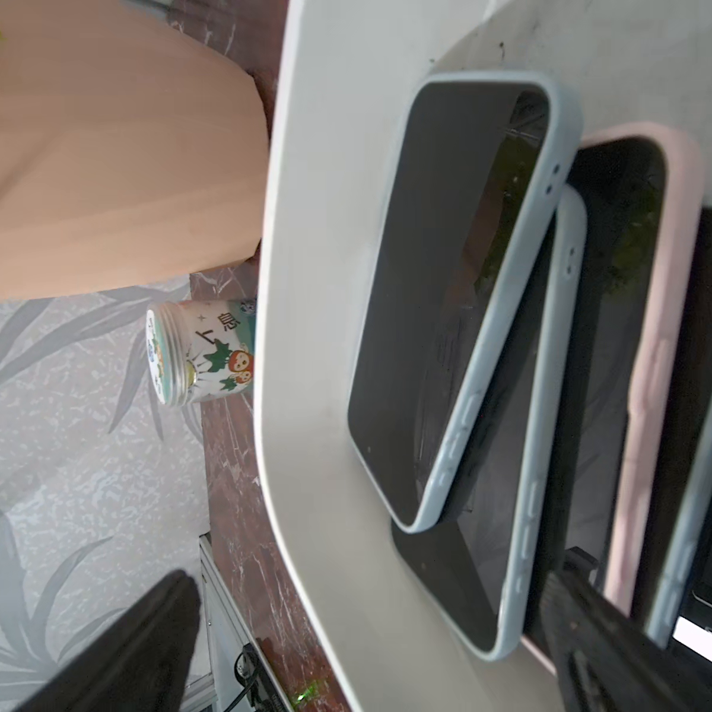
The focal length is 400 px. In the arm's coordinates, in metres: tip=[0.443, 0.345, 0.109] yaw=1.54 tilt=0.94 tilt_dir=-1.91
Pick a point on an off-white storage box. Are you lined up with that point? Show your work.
Off-white storage box: pixel (324, 307)
Where the gripper would land if it went straight down: (508, 505)
Error right in the image ≈ -0.089 m
Error up in the image ≈ 0.052 m
Image right, in the arm's axes = (cos(yaw), sin(yaw)) = (cos(1.54), sin(1.54)) = (0.031, 1.000)
Image up, in the arm's axes = (-sin(yaw), cos(yaw)) = (-1.000, 0.031)
Move = error right × image right + error up × image up = -0.089 × (0.031, 1.000) + 0.052 × (-1.000, 0.031) = (-0.055, -0.087) m
New position = tip + move = (0.443, 0.345) + (-0.055, -0.087) = (0.388, 0.258) m
Distance to move = √((-0.055)² + (-0.087)²) = 0.103 m
Lined up (within 0.02 m)? 0.103 ≥ 0.02, so no
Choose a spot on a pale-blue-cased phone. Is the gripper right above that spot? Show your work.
Pale-blue-cased phone: pixel (523, 492)
Where the gripper would land if it went straight down: (508, 505)
Error right in the image ≈ 0.005 m
Error up in the image ≈ 0.007 m
Image right, in the arm's axes = (cos(yaw), sin(yaw)) = (cos(1.54), sin(1.54)) = (0.031, 1.000)
Image up, in the arm's axes = (-sin(yaw), cos(yaw)) = (-1.000, 0.031)
Move = error right × image right + error up × image up = 0.005 × (0.031, 1.000) + 0.007 × (-1.000, 0.031) = (-0.007, 0.005) m
New position = tip + move = (0.443, 0.345) + (-0.007, 0.005) = (0.436, 0.350) m
Distance to move = √((-0.007)² + 0.005²) = 0.009 m
Lined up (within 0.02 m)? 0.009 < 0.02, so yes
